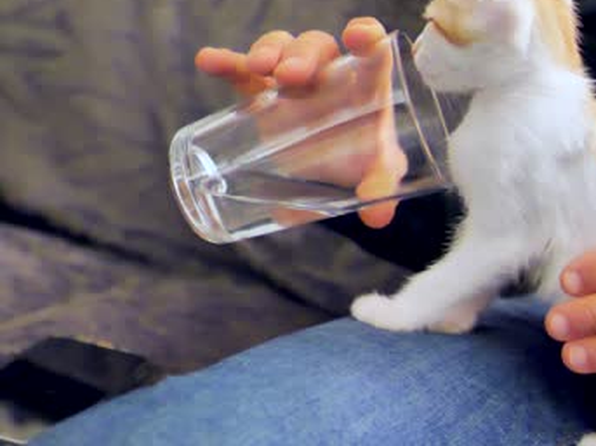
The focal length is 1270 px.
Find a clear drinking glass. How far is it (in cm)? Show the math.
Location: (313, 148)
Opposite edges: (178, 196), (438, 106)
Size in pixels = sqrt((438 - 178)**2 + (196 - 106)**2) = 275 px
Physical size ~ 12.0 cm
Distance from the camera = focal length * physical size / size in pixels = 1270 * 12.0 / 275 = 55.4 cm
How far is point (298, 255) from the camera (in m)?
0.644
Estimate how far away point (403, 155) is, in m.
0.549
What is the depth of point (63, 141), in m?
0.642
